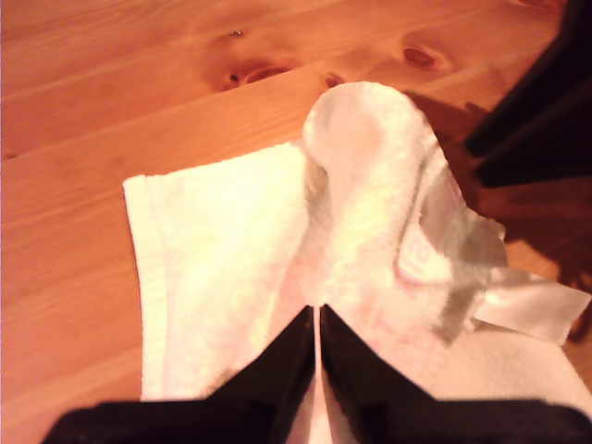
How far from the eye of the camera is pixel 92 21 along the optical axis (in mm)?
301

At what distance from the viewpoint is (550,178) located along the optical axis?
0.168 meters

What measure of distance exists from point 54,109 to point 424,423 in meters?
0.299

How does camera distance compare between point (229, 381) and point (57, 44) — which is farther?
point (57, 44)

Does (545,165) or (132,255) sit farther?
(132,255)

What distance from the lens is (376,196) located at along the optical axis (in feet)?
0.607

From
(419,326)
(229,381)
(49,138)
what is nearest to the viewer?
(229,381)

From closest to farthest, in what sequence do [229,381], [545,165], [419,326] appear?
[229,381] < [545,165] < [419,326]

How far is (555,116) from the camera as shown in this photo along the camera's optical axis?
0.516ft

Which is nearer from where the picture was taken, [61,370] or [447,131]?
[61,370]

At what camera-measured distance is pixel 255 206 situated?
254 mm

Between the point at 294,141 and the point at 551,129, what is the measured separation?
0.153 metres

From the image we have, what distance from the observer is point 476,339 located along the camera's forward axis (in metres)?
0.218

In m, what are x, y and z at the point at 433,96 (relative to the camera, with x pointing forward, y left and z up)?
(0.297, -0.090, 0.095)

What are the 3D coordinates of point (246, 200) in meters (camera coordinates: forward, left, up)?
(0.255, 0.036, 0.019)

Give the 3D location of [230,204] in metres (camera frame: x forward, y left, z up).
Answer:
(0.253, 0.046, 0.016)

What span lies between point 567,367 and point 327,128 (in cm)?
17.9

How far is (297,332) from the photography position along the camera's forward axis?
111 millimetres

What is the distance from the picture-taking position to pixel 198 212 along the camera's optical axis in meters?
0.249

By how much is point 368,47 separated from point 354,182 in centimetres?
16.4

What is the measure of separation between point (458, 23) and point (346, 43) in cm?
9.2

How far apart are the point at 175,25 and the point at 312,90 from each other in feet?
0.368

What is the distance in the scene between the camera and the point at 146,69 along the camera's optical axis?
0.289 m
